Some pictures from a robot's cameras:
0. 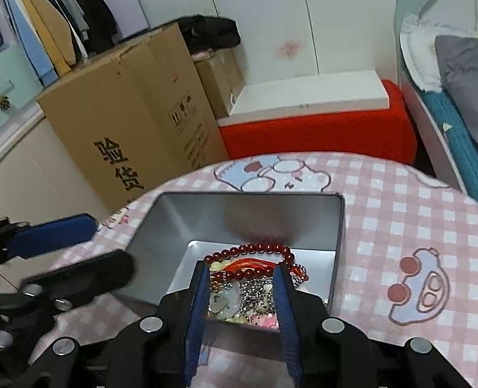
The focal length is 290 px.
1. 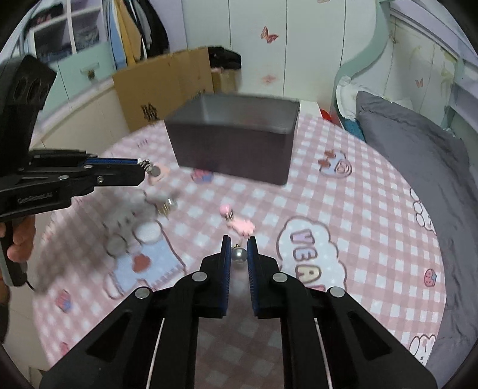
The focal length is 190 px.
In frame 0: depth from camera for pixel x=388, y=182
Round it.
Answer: 10 in
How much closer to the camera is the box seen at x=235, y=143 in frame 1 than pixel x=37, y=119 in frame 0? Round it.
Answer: 25 in
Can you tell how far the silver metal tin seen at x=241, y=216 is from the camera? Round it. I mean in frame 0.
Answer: 9 in
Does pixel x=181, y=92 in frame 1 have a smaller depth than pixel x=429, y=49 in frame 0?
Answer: yes
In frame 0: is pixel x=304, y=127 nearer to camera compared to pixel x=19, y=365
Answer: no
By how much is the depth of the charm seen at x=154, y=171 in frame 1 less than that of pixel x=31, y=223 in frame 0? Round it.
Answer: 26 in
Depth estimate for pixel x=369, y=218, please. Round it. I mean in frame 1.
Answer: 6 in
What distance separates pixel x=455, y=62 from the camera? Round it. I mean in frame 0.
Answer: 28 in
